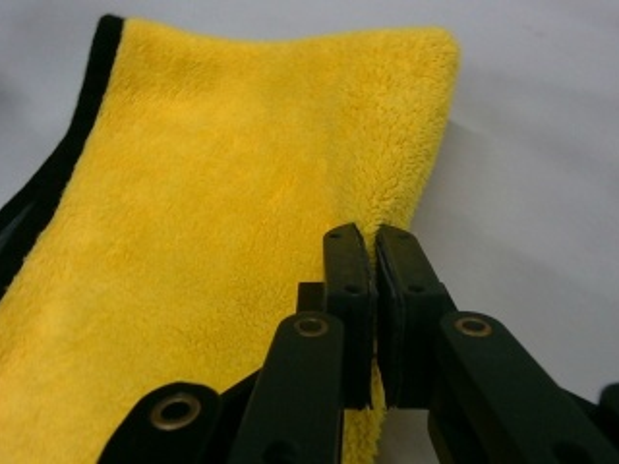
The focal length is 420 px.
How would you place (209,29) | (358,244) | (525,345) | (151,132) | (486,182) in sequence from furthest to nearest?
(209,29) → (151,132) → (486,182) → (525,345) → (358,244)

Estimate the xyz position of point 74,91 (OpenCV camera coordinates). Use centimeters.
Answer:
(-12.0, -7.2, 21.9)

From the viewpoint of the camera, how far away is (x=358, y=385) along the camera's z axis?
0.075m

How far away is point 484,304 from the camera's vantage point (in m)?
0.123

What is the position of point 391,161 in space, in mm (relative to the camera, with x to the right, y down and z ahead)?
(22, -18, 109)

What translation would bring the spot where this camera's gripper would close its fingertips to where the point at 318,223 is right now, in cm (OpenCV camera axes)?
(-1.1, -0.9, 1.4)

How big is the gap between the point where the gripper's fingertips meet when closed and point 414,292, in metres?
0.039

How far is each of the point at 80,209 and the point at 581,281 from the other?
17.6 cm

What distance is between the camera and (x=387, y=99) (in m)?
0.120

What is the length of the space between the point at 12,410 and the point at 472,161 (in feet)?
0.536

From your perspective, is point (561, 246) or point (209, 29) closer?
point (561, 246)

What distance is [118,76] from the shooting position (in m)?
0.181

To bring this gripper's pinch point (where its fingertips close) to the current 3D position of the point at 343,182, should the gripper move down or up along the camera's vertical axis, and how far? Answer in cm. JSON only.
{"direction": "up", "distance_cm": 2.0}

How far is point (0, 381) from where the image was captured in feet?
0.446

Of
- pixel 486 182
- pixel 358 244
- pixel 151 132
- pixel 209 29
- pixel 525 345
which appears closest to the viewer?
pixel 358 244

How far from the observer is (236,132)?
16.5 centimetres

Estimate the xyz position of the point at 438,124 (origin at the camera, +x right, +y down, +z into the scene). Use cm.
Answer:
(3.6, -3.0, 11.5)

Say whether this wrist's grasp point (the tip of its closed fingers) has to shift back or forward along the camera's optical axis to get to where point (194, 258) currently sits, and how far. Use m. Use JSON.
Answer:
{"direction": "forward", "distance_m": 0.027}

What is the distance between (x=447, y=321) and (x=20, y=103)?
25.0 cm

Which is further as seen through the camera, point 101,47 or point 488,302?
point 101,47

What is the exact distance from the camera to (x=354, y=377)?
75mm

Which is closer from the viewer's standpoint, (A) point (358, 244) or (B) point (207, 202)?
(A) point (358, 244)

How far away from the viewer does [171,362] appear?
0.383 feet

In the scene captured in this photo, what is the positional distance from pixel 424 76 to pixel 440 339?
0.082m

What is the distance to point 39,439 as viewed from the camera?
11.5 cm

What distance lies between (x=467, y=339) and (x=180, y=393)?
43mm

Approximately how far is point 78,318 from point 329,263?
9.7 centimetres
